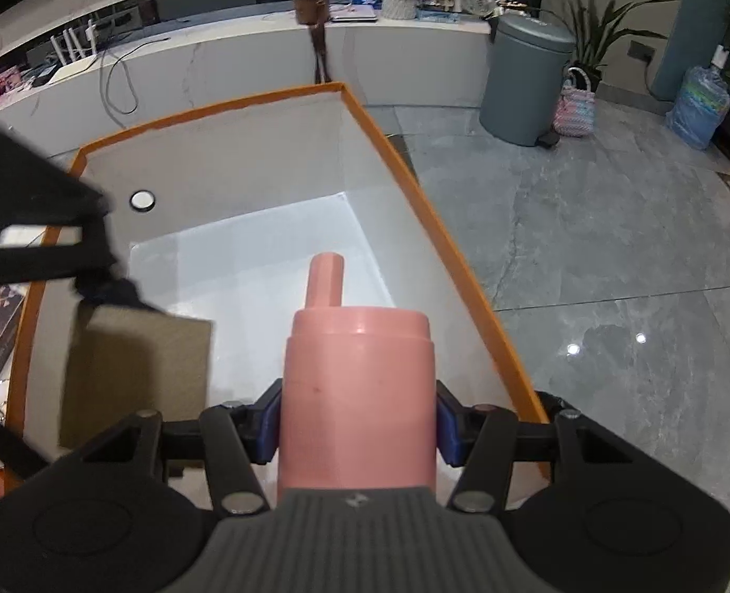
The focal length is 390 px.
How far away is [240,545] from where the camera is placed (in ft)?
0.146

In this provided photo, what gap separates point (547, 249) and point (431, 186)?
33.8 cm

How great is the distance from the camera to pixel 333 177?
0.335 m

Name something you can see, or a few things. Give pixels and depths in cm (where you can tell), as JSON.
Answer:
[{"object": "tan box", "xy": [134, 372]}, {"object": "water jug", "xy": [697, 104]}, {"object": "pink bottle", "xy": [358, 393], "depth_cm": 10.1}, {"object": "grey bin", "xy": [523, 78], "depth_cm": 95.8}]

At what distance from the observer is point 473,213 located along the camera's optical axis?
0.940m

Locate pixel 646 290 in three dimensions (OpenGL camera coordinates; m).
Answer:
(0.716, 0.015, -0.818)

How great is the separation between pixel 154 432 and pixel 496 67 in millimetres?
1275

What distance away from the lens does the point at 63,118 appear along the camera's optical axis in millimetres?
1029

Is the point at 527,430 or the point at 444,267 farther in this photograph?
the point at 444,267

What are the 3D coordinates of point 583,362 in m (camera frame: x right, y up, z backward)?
(0.445, -0.135, -0.708)

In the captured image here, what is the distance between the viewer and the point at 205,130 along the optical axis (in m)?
0.258

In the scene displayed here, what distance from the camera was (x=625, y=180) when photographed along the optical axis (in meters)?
1.080

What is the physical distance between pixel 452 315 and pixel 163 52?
50.75 inches

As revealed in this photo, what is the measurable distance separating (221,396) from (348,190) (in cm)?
20.0

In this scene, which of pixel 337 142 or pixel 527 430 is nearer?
pixel 527 430

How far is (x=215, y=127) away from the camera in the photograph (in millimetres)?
259

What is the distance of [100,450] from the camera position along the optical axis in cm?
6.8

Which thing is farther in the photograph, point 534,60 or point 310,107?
point 534,60
